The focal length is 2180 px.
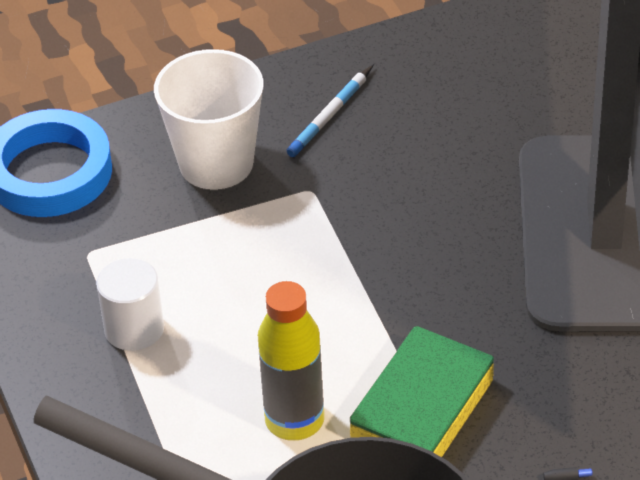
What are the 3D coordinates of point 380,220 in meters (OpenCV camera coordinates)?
(0.051, -0.016, 1.831)

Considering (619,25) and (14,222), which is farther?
(14,222)

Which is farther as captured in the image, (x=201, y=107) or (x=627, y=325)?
(x=201, y=107)

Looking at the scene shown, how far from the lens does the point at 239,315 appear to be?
1.762 m

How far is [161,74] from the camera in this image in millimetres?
1834

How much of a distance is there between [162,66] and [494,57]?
1.272 metres

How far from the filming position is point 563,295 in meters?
1.751

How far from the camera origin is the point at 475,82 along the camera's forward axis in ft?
6.387

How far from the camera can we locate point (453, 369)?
1678mm

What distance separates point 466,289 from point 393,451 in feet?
0.840

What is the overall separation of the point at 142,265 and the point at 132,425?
0.128m

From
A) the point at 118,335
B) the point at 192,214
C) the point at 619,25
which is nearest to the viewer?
the point at 619,25

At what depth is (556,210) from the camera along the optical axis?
5.964 feet

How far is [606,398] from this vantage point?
1688 mm

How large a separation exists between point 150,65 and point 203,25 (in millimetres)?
114

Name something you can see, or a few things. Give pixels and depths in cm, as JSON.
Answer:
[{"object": "bottle", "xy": [290, 364], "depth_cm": 160.6}, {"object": "sponge", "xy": [424, 392], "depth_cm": 166.3}]

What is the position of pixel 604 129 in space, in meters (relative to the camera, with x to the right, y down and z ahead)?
(0.220, -0.085, 1.689)

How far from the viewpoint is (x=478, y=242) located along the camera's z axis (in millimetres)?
1809
